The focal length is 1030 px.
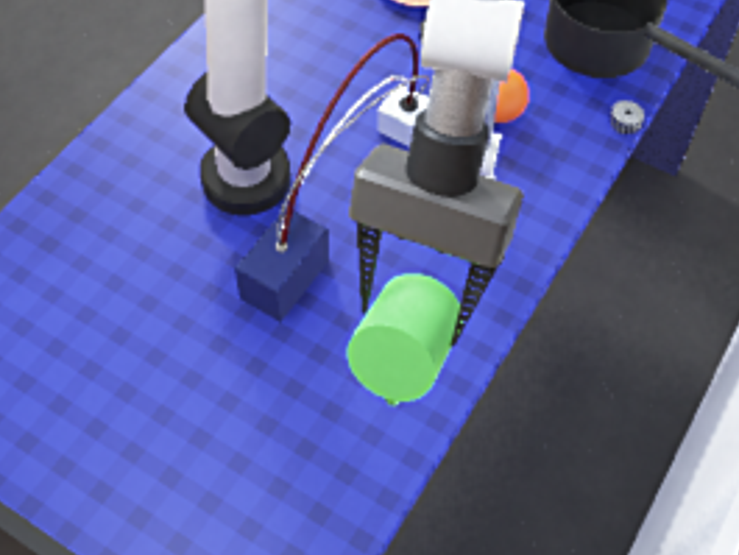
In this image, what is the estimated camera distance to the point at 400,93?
4.766ft

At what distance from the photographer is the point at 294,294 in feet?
4.27

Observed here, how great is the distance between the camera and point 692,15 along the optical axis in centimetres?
161.4

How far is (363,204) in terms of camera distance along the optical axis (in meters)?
0.79

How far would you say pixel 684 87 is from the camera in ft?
7.18

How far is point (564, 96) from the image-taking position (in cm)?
152.0

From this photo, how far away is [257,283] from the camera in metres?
1.26

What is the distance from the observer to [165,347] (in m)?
1.29

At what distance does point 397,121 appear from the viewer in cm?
143.3
